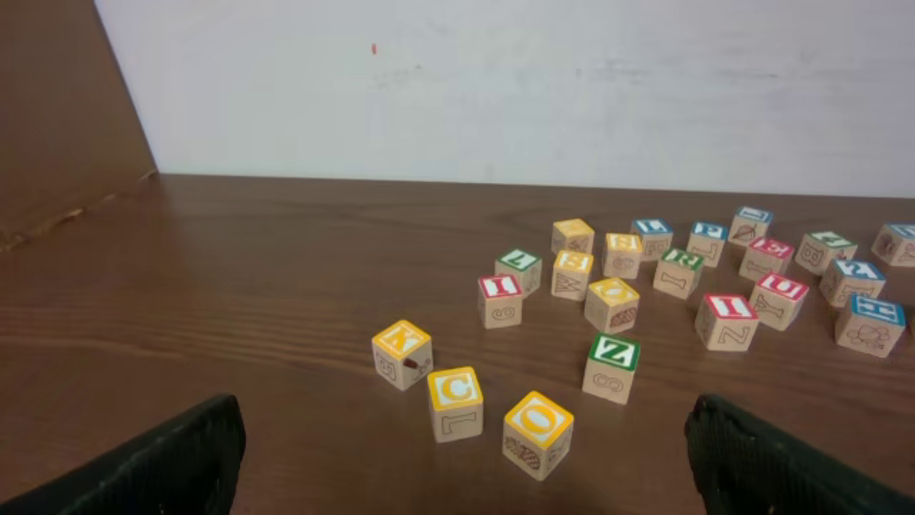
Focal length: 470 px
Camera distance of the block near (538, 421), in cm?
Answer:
I'd say 25.7 centimeters.
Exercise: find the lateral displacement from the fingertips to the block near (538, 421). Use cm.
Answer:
It's 4.3 centimeters right.
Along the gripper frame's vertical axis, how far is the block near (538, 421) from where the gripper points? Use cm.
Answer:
Move 12.3 centimeters down.
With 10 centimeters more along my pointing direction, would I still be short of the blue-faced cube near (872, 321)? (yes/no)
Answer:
yes
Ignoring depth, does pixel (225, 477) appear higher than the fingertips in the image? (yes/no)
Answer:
No.
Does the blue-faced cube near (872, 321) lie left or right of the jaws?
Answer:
Right.
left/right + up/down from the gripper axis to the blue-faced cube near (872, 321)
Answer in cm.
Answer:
You'd move 29.1 centimeters right and 11.1 centimeters down.
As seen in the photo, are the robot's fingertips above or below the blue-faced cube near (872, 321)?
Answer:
In the photo, the robot's fingertips are below the blue-faced cube near (872, 321).
